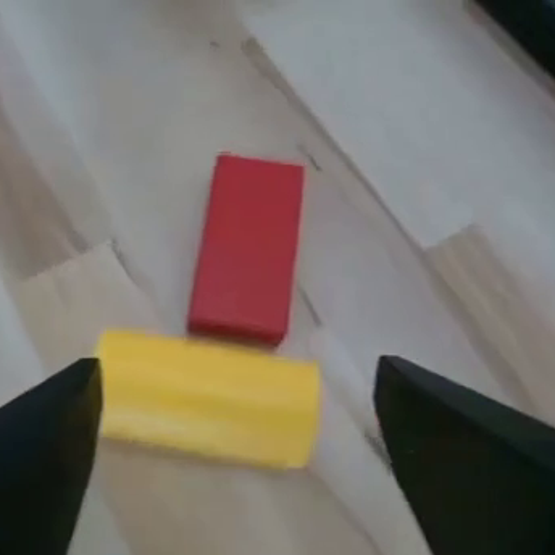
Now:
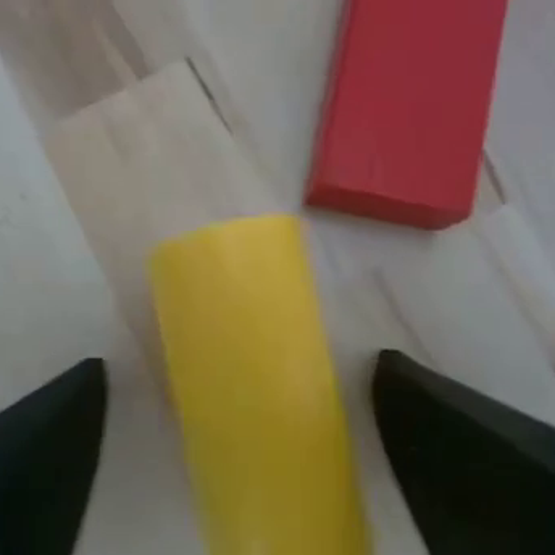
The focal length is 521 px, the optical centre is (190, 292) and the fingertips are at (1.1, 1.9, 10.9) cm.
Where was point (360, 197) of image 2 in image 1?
[220, 324]
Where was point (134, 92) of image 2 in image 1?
[76, 262]
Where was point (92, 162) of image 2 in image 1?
[45, 308]
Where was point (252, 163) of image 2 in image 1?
[152, 307]
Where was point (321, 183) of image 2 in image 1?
[191, 318]
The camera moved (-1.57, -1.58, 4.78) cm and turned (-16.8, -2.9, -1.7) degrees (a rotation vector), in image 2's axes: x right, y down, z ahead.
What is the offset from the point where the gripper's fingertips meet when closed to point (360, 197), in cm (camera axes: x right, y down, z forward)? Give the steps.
In image 1: (220, 324)
Lens distortion: small
Corrected for the turn = (220, 324) rotated by (16.8, 2.9, 1.7) degrees = (249, 170)
Shift in x = 249 - 360 = -111 px
Pixels from centre = 249 - 190 = 59 px
Depth = (focal length * move right - pixels from centre * move ahead) / shift = (521 * (-1.57) - 59 * 4.78) / (-111) = (-817.97 - 282.02) / (-111) = -1099.99 / (-111) = 9.9 cm
Right of the camera = (x - centre x) * depth / focal length = (360 - 190) * 9.9 / 521 = 3.2 cm
Down from the camera = (y - centre y) * depth / focal length = (197 - 292) * 9.9 / 521 = -1.8 cm
From the fingertips = (right, down, depth) - fingertips = (3.2, -1.8, 9.9) - (1.1, 1.9, 10.9) = (2.1, -3.7, -1.0) cm
Between the fingers? no
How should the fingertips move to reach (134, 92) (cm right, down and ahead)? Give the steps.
In image 1: (76, 262)
Lens distortion: small
Corrected for the turn = (76, 262) rotated by (16.8, 2.9, 1.7) degrees = (101, 99)
Shift in x = 101 - 134 = -33 px
Pixels from centre = 101 - 190 = -89 px
Depth = (focal length * move right - pixels from centre * move ahead) / shift = (521 * (-1.57) - (-89) * 4.78) / (-33) = (-817.97 - (-425.42)) / (-33) = -392.55 / (-33) = 11.9 cm
Right of the camera = (x - centre x) * depth / focal length = (134 - 190) * 11.9 / 521 = -1.3 cm
Down from the camera = (y - centre y) * depth / focal length = (92 - 292) * 11.9 / 521 = -4.6 cm
From the fingertips = (right, down, depth) - fingertips = (-1.3, -4.6, 11.9) - (1.1, 1.9, 10.9) = (-2.4, -6.5, 1.0) cm
Between the fingers? no
